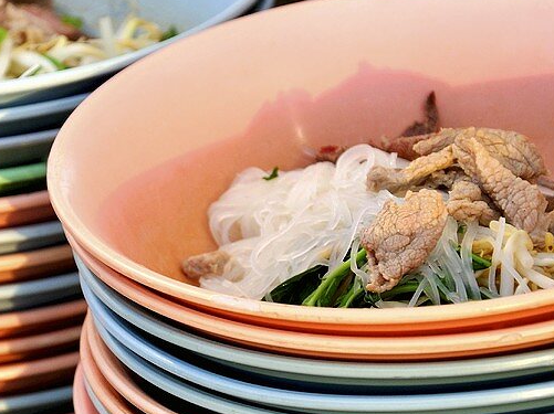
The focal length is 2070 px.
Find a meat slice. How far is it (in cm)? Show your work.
Location: (493, 146)
Endpoints: (416, 144), (544, 161)
Apparent span = sqrt((544 - 416)^2 + (161 - 144)^2) = 129 px
Real span: about 3.3 cm
Depth = focal length * real span / apparent span = 2070 * 3.3 / 129 = 53.0 cm
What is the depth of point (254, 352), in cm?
45.6
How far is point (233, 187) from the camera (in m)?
0.553
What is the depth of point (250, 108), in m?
0.556
